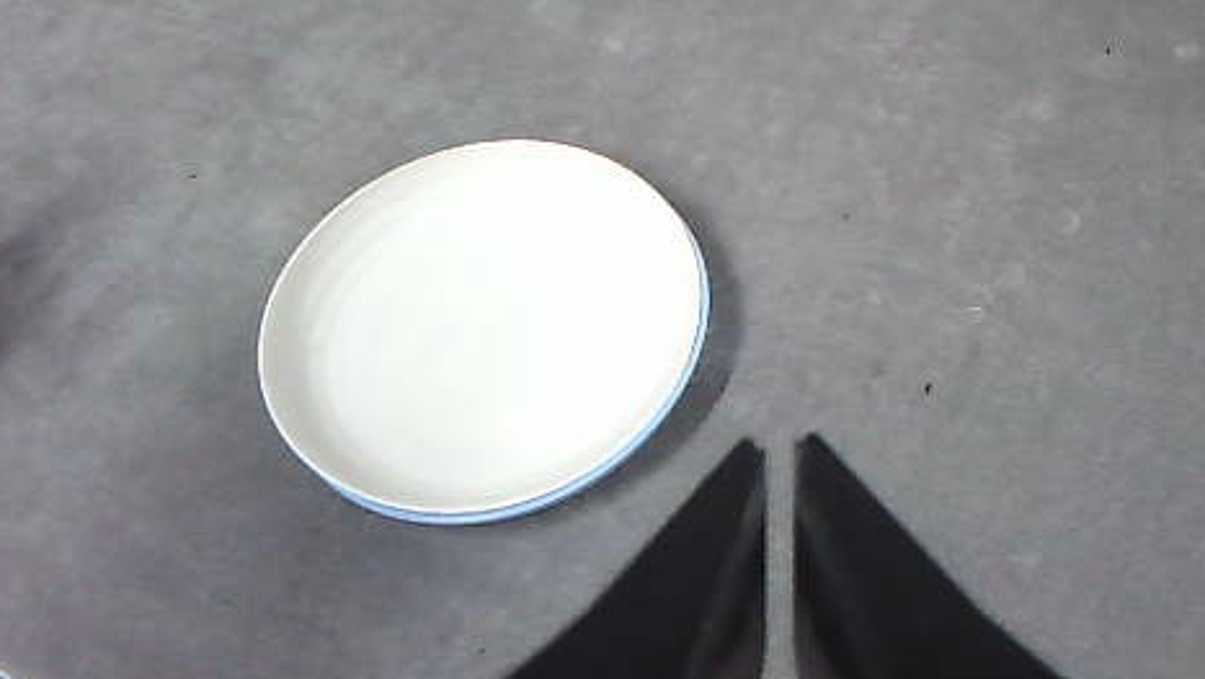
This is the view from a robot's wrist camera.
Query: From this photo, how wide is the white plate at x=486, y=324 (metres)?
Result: About 0.197 metres across.
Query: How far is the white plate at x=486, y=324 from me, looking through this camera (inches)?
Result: Around 21.9 inches.
